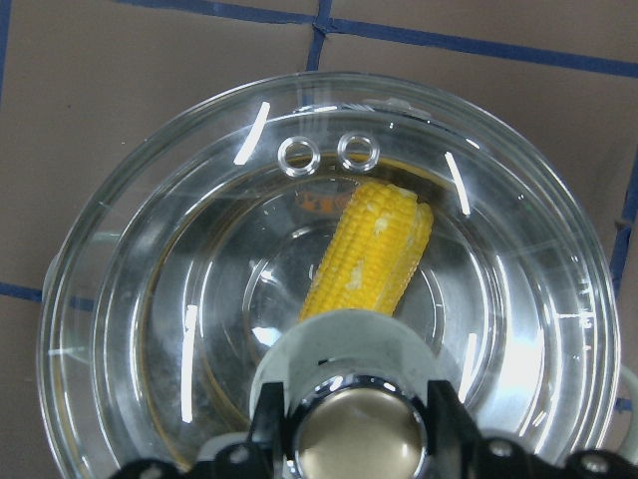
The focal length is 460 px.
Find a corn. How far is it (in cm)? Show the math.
Pixel: (373, 254)
Edges: (330, 244), (409, 280)
Size in pixels = sqrt((409 - 330)^2 + (280 - 244)^2) = 87 px
Actual size: about 4.9 cm
Distance from the camera = focal length * actual size / size in pixels = 460 * 4.9 / 87 = 25.9 cm
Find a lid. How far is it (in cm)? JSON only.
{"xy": [184, 268], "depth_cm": 24.7}
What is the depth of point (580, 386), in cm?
21.7
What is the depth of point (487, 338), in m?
0.269
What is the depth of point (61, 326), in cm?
20.7
